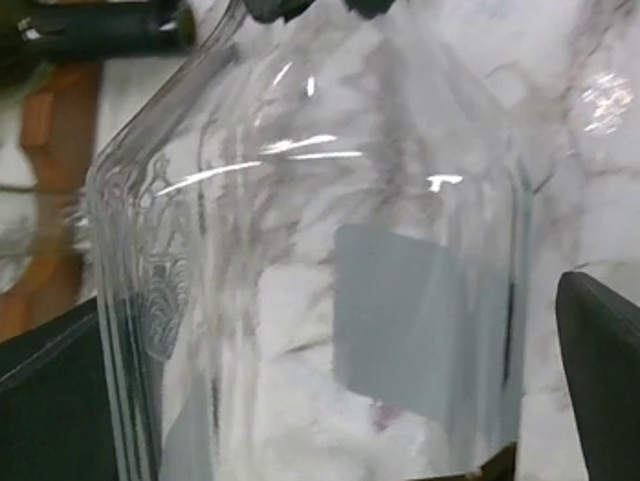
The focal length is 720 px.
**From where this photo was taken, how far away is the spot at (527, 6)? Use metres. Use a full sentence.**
The camera is separated from the spot at (527, 6) by 0.33 metres.

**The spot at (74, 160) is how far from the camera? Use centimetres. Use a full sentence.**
The spot at (74, 160) lies at roughly 37 centimetres from the camera.

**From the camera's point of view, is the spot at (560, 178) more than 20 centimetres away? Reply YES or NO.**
YES

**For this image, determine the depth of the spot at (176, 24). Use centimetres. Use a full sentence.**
The z-distance from the camera to the spot at (176, 24) is 34 centimetres.

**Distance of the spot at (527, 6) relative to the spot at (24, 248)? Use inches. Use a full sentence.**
The actual distance between the spot at (24, 248) and the spot at (527, 6) is close to 10 inches.

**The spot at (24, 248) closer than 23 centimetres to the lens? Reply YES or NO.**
NO

